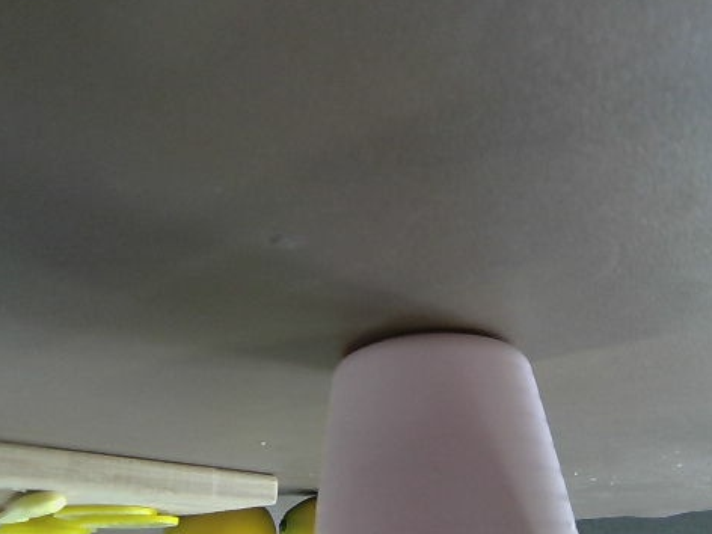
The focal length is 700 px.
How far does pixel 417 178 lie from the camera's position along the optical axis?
115 mm

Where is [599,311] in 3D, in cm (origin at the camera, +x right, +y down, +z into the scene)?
(6.1, 1.1, 17.6)

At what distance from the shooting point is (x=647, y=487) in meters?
0.546

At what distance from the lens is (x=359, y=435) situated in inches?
6.76

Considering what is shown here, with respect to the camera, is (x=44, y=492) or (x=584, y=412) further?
(x=44, y=492)

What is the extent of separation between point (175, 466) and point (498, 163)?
316 millimetres

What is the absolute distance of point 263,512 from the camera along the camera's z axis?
0.503 metres

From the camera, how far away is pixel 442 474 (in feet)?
0.518

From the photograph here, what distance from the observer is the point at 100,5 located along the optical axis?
0.259ft

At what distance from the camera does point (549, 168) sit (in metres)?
0.113

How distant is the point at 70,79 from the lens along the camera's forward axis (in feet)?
0.297

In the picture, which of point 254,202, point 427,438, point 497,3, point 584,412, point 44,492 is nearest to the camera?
point 497,3

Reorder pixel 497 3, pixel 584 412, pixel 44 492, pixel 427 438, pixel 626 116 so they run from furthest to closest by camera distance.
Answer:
pixel 44 492, pixel 584 412, pixel 427 438, pixel 626 116, pixel 497 3

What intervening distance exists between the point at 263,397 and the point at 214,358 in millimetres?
49

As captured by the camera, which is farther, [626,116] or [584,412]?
[584,412]

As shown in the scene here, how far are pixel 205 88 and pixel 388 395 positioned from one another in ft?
0.335

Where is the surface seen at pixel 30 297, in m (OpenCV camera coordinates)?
(-0.074, 0.007, 0.160)

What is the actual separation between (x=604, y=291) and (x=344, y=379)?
0.071 meters

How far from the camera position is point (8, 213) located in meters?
0.123

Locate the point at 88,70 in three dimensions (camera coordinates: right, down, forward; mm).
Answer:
(-34, -25, 89)

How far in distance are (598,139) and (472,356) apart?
0.278ft

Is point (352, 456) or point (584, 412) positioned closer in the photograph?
point (352, 456)

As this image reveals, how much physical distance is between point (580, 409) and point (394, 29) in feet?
0.753
